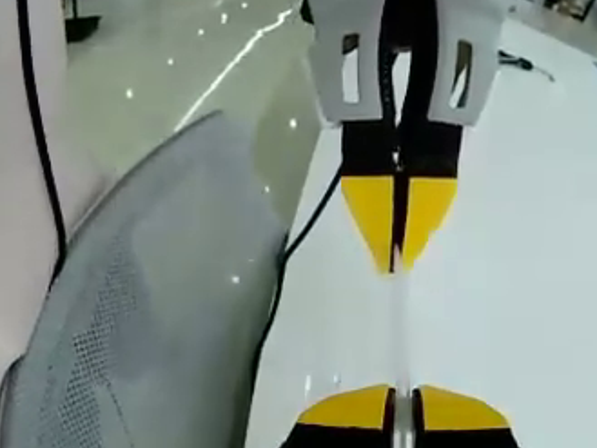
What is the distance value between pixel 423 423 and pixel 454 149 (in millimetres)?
105

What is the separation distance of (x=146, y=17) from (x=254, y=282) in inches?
141.16

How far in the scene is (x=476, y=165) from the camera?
55.6 cm

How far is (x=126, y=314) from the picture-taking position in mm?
262

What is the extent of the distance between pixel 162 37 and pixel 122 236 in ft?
10.28

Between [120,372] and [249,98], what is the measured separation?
89.63 inches

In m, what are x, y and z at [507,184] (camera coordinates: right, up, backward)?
(0.326, 0.062, -0.537)

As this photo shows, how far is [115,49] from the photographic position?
2.61 m

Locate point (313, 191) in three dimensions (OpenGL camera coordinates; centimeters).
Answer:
(1.8, 4.0, -47.8)

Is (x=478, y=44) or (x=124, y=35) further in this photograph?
(x=124, y=35)

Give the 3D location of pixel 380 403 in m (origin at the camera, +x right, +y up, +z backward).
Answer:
(0.020, -0.049, -0.094)

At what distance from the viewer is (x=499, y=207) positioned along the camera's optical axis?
1.632 ft

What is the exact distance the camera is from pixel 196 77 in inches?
96.10

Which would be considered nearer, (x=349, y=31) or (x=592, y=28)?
(x=349, y=31)

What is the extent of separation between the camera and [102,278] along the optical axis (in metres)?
0.25

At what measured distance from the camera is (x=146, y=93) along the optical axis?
228.0cm

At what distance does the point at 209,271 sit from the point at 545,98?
0.91m

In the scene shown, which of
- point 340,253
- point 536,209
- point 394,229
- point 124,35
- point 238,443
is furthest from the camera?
point 124,35

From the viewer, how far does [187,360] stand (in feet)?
1.00

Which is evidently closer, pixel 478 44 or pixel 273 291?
pixel 478 44

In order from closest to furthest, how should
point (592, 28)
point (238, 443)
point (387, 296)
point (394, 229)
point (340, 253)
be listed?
1. point (394, 229)
2. point (238, 443)
3. point (387, 296)
4. point (340, 253)
5. point (592, 28)

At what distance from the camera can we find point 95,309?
236 millimetres

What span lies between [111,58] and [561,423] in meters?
3.18
